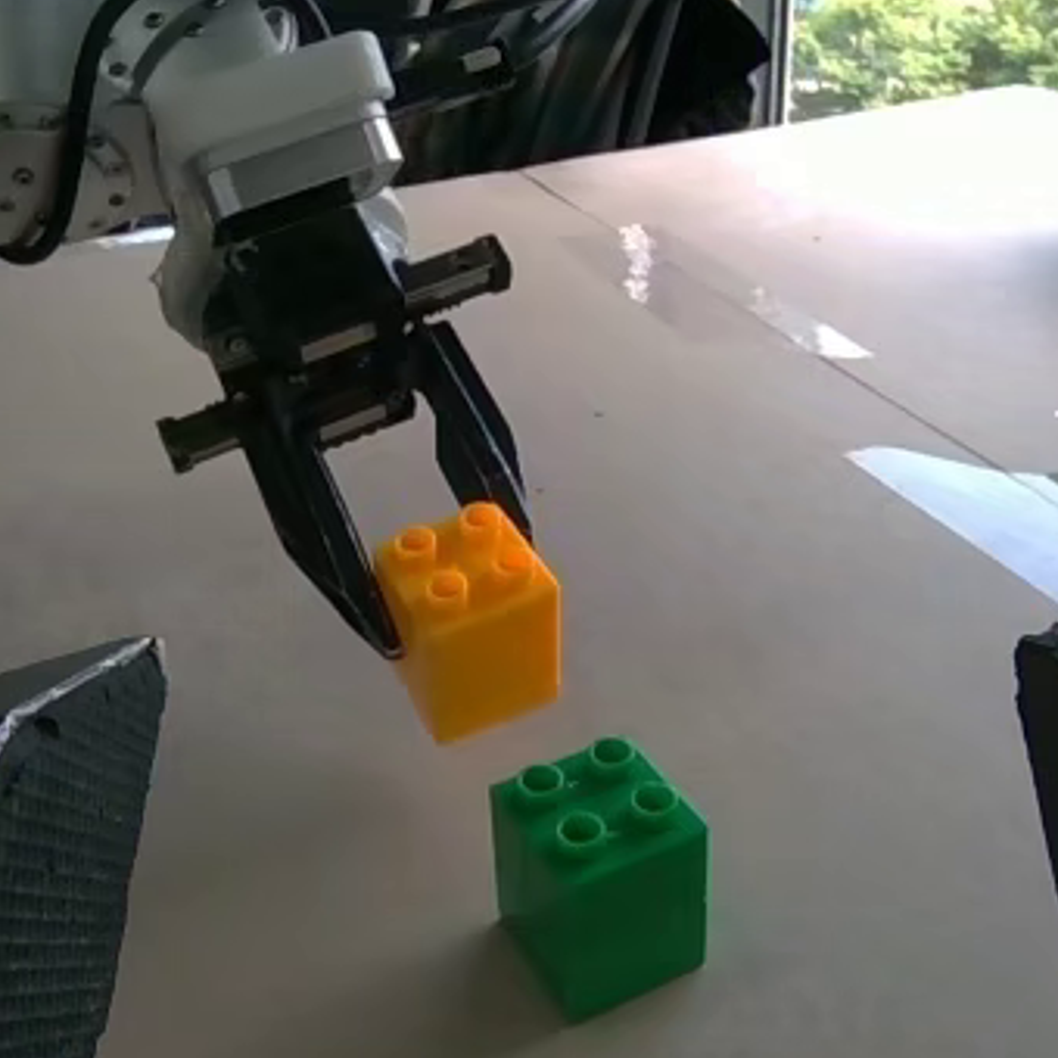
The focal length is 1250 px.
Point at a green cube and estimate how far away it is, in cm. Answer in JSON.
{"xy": [599, 866], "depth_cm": 21.9}
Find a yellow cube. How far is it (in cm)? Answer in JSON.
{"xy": [471, 617], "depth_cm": 26.5}
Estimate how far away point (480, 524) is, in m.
0.278
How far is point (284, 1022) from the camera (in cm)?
24.1
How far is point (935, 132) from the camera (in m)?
0.788
